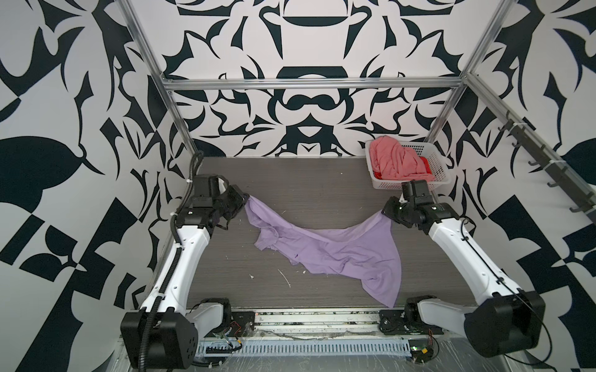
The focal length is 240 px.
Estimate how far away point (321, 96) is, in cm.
101.4
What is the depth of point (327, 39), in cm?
84.6
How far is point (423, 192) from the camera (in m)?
0.625
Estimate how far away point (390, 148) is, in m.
1.137
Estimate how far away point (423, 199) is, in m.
0.624
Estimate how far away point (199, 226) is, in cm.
52.3
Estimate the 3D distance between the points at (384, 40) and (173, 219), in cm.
90.0
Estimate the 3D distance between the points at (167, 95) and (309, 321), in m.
1.021
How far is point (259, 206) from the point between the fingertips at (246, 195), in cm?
6.5
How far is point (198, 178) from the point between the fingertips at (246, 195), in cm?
23.8
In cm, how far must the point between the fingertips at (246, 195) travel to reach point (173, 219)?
28.2
